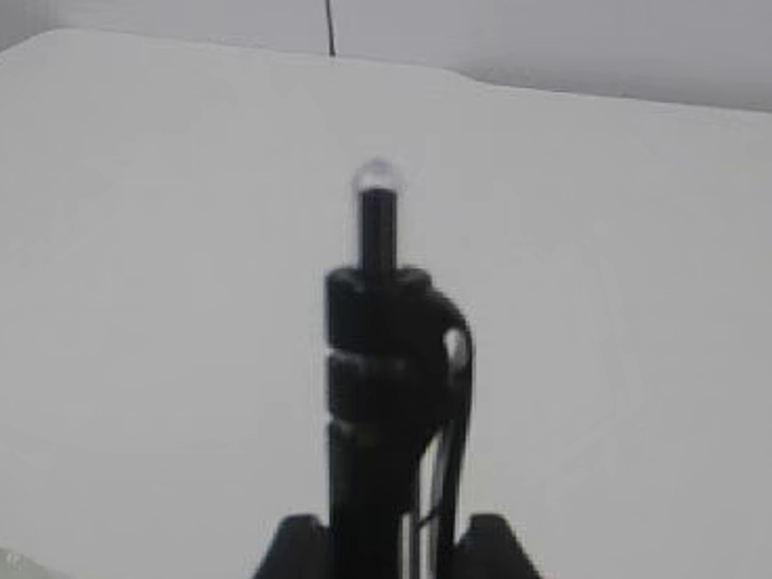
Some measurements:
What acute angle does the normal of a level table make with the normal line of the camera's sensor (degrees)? 59
